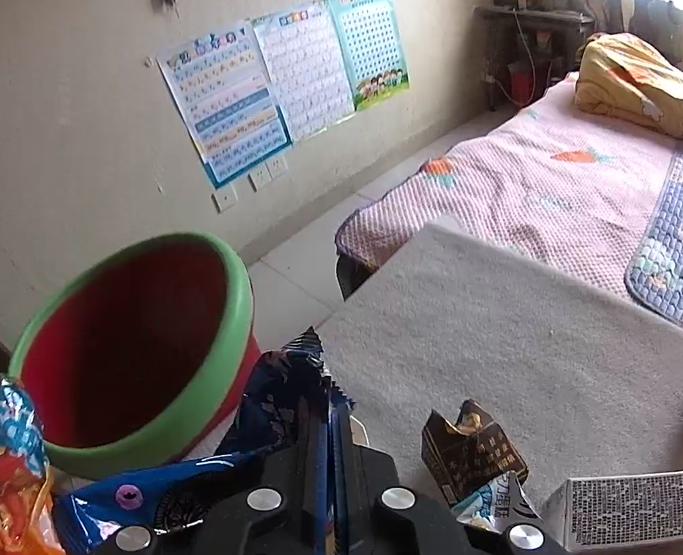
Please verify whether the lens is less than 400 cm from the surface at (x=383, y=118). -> Yes.
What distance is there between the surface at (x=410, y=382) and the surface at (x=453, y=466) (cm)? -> 8.7 cm.
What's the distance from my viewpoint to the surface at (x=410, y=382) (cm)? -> 27.7 cm.
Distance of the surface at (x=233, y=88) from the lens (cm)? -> 141.1 cm.
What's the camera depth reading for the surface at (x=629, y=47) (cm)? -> 117.3 cm.
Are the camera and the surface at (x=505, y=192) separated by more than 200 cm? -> No.
